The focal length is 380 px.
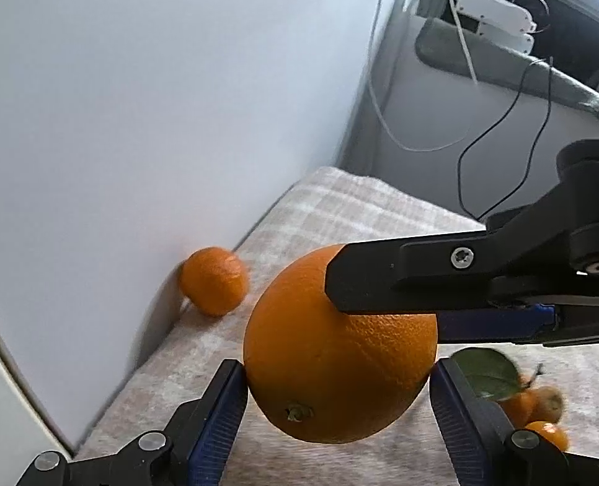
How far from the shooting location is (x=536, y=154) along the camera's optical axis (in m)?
0.526

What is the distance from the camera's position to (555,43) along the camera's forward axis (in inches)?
39.42

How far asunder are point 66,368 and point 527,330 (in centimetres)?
18.8

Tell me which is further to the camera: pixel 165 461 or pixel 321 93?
pixel 321 93

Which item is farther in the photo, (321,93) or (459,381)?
(321,93)

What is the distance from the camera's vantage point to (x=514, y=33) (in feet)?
1.586

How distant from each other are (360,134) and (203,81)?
20.33 inches

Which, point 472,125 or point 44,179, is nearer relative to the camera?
point 44,179

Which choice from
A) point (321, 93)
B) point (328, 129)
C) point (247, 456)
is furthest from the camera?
point (328, 129)

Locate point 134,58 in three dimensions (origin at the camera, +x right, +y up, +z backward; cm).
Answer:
(-6.0, 6.6, -11.5)

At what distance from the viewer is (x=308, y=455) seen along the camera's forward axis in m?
0.148

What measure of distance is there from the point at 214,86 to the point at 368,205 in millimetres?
202

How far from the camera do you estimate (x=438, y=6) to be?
0.522 meters

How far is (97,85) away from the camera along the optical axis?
10.4 cm

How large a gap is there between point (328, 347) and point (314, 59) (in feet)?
0.888

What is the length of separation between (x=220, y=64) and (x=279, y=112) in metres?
0.105

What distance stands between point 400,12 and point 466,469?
2.080 ft

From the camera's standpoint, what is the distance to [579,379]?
0.677ft

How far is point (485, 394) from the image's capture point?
0.493 feet

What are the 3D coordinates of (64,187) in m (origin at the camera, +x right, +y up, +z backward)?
(-0.078, 0.019, -0.108)

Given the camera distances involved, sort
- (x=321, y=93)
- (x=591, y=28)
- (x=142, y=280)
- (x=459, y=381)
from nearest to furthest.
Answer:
(x=459, y=381)
(x=142, y=280)
(x=321, y=93)
(x=591, y=28)

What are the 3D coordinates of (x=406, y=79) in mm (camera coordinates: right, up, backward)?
(170, 273, -571)

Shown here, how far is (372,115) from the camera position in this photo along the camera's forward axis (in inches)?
24.45
